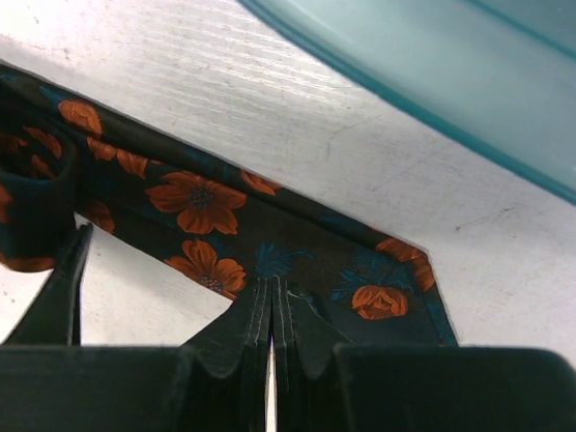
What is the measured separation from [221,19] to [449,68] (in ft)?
0.258

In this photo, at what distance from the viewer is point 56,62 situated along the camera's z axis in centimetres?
17.2

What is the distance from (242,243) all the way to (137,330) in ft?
0.431

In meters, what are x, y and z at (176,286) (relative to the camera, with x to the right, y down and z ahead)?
(-0.063, 0.040, 0.228)

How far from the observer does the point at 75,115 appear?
0.177 meters

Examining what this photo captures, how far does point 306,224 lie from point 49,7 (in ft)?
0.447

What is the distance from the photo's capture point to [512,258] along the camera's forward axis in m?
0.158

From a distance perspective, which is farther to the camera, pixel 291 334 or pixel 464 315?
pixel 464 315

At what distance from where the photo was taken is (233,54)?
14.7 centimetres

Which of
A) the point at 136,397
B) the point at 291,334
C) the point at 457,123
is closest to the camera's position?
the point at 136,397

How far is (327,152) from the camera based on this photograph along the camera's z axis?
15.7 centimetres

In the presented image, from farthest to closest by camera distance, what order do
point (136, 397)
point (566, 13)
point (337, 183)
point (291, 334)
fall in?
1. point (337, 183)
2. point (566, 13)
3. point (291, 334)
4. point (136, 397)

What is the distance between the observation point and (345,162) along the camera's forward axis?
15.7 cm

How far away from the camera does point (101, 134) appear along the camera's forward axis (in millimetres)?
178

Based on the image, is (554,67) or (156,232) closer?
(554,67)

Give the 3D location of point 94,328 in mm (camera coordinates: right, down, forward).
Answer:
(-137, 80, 283)

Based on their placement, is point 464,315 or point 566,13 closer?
point 566,13

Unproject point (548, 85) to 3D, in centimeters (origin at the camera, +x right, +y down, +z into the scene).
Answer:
(7.8, -3.9, 12.3)

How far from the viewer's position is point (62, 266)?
6.05 inches

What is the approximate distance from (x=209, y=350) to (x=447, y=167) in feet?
0.355

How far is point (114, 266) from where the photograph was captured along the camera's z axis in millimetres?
237

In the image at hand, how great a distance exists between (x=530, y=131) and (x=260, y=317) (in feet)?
0.342

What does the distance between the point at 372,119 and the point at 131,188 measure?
0.111 metres
